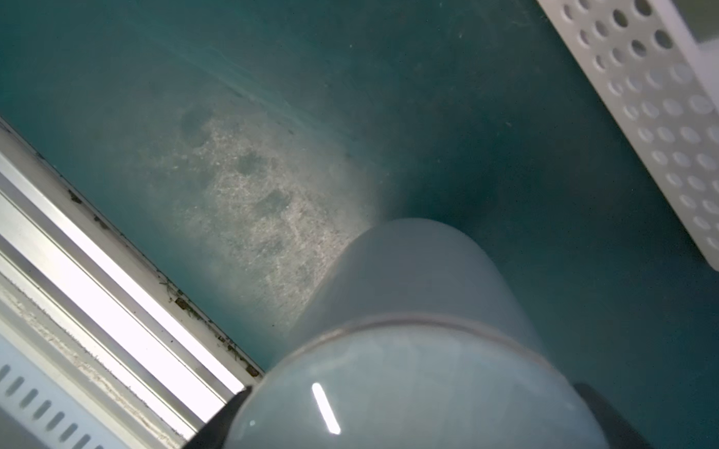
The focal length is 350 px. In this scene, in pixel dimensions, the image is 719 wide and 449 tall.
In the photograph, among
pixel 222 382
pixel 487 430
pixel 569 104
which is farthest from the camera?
pixel 222 382

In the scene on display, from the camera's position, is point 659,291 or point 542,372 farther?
point 659,291

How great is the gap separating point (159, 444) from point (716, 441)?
39.2cm

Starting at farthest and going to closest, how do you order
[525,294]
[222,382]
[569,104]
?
[222,382], [525,294], [569,104]

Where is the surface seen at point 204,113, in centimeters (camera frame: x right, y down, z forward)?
(-9.1, -6.2, 21.9)

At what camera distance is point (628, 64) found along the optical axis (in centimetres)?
15.5

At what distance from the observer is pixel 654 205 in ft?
0.654

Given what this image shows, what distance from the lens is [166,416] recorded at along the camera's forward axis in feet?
0.828

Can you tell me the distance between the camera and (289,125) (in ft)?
0.703

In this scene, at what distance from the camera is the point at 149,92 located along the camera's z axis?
22.0cm

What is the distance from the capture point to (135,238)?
237 millimetres

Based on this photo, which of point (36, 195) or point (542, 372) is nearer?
point (542, 372)

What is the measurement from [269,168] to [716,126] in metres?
0.226

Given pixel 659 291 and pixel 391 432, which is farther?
pixel 659 291

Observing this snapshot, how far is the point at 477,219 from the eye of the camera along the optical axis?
0.696 feet

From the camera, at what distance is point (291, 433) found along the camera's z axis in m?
0.063

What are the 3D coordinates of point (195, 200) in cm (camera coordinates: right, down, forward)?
(-10.0, -1.5, 22.9)

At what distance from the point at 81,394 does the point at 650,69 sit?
0.378 meters

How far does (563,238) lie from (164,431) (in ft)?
0.962

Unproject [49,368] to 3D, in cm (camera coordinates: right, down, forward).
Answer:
(-20.1, 8.8, 25.4)

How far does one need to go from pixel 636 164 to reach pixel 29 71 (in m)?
0.368

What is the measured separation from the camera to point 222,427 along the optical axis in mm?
80

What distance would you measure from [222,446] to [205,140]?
0.183 m
